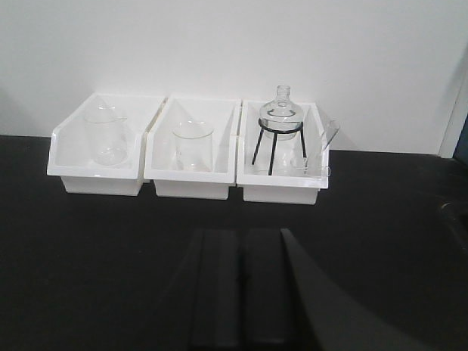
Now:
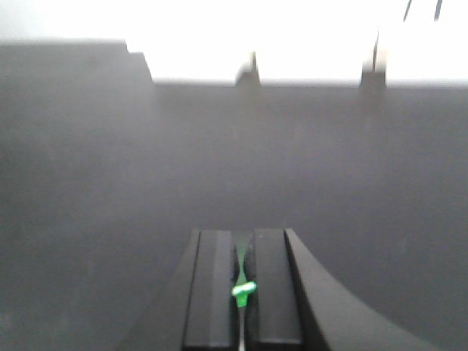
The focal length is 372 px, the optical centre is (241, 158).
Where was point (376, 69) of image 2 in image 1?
[239, 185]
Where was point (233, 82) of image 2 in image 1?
[135, 194]
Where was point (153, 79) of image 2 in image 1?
[66, 188]
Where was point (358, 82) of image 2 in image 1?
[227, 196]
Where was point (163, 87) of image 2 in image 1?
[76, 195]
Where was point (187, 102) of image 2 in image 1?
[99, 216]
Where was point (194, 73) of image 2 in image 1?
[103, 186]
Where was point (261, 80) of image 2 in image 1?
[158, 192]
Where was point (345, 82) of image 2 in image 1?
[219, 196]
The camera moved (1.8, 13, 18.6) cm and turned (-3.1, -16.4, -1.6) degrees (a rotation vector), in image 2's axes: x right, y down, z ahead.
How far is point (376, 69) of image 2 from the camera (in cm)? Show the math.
In image 1: (239, 185)
Lens distortion: small
Corrected for the turn = (239, 185) rotated by (3.1, 16.4, 1.6) degrees = (348, 167)
Parallax in y = 167 − 69 = 98 px
Pixels from centre = 167 − 158 = 9 px
Depth = (focal length × move down − pixels from centre × move ahead) / parallax = (372 × 13 − 9 × 18.6) / 98 = (4836 − 167.4) / 98 = 4668.6 / 98 = 47.6 cm
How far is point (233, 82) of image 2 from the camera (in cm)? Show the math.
In image 1: (135, 194)
Lens distortion: small
Corrected for the turn = (135, 194) rotated by (3.1, 16.4, 1.6) degrees = (244, 171)
Parallax in y = 171 − 82 = 89 px
Pixels from centre = 171 − 158 = 13 px
Depth = (focal length × move down − pixels from centre × move ahead) / parallax = (372 × 13 − 13 × 18.6) / 89 = (4836 − 241.8) / 89 = 4594.2 / 89 = 51.6 cm
